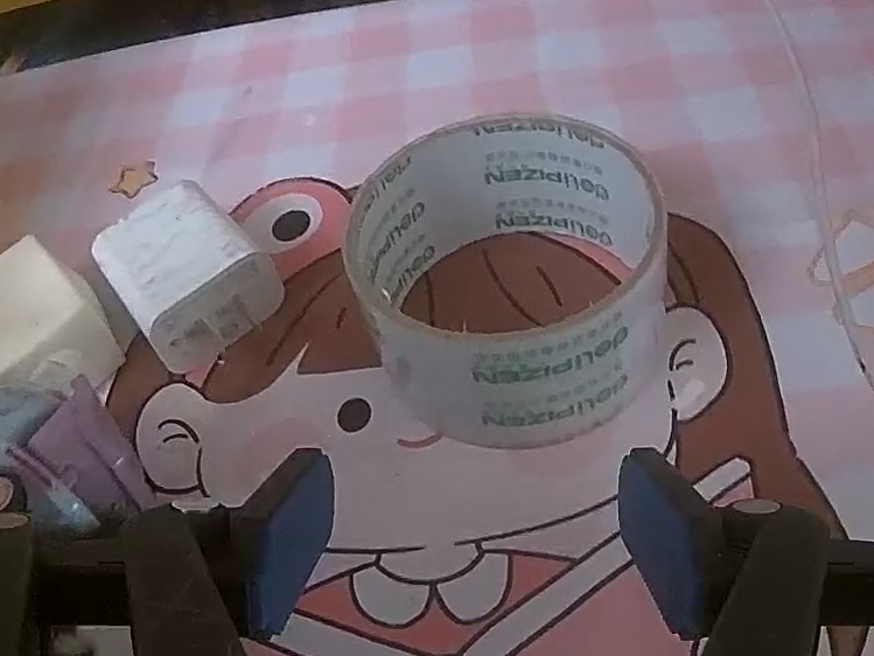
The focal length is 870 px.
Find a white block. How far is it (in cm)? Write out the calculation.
Location: (184, 270)
Opposite edges: (130, 311), (243, 230)
Size in pixels = sqrt((243 - 130)^2 + (311 - 230)^2) = 139 px
Actual size ≈ 4.2 cm
Distance from the camera = focal length * actual size / size in pixels = 870 * 4.2 / 139 = 26.3 cm
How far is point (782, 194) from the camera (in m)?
0.27
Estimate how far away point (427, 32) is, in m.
0.36
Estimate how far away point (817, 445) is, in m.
0.21
